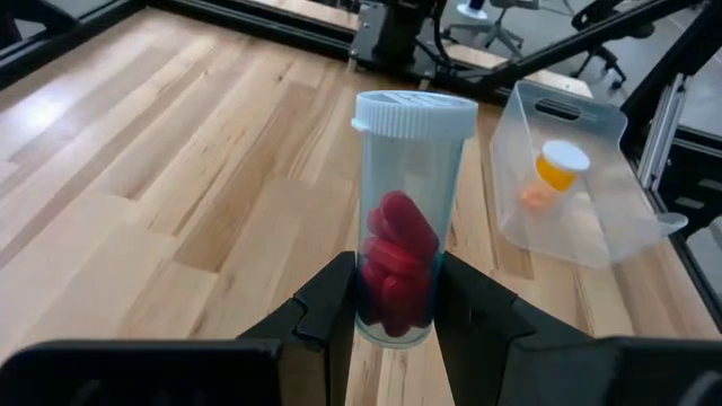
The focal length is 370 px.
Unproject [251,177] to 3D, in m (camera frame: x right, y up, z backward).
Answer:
(-0.108, 0.027, -0.350)

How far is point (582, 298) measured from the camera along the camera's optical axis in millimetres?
338

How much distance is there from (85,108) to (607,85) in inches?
129.92

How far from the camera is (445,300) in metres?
0.087

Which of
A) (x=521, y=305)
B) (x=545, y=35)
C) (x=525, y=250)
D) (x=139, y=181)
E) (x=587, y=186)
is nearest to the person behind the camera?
(x=521, y=305)

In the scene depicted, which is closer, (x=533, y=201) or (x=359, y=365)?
(x=359, y=365)

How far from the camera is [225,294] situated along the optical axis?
268 millimetres

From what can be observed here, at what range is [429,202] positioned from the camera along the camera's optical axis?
85 mm

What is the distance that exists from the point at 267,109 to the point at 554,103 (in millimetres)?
349

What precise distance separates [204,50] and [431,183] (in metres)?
0.500

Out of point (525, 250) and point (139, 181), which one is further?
point (525, 250)

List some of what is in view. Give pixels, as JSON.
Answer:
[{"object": "clear medicine bottle", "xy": [408, 214]}]

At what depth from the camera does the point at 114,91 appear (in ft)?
1.276

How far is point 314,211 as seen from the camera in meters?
0.339

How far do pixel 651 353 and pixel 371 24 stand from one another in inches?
24.40

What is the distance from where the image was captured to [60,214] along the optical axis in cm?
28.2

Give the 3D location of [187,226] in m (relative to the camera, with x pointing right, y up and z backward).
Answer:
(-0.145, -0.017, -0.300)

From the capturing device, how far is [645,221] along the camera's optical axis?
0.313 metres
